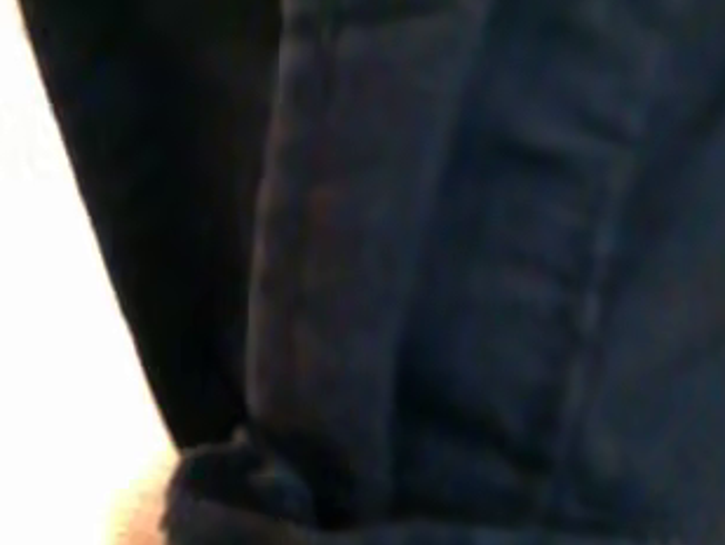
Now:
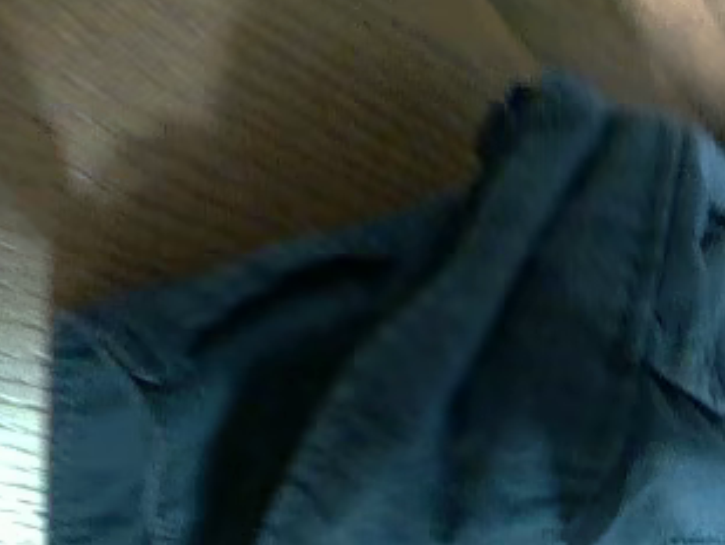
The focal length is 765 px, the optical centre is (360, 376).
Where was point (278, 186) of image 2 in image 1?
out of view
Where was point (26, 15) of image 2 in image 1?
out of view
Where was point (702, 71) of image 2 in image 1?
out of view
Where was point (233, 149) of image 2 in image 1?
out of view
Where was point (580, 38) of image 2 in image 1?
out of view
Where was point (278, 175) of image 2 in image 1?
out of view
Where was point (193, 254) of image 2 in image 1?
out of view
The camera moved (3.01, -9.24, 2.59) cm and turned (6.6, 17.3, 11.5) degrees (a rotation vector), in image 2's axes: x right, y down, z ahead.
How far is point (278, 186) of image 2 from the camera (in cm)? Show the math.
Match in image 1: out of view, so can't triangulate
Depth ≈ 13.6 cm
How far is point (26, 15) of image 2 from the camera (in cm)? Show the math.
Match in image 1: out of view, so can't triangulate
Depth ≈ 10.9 cm
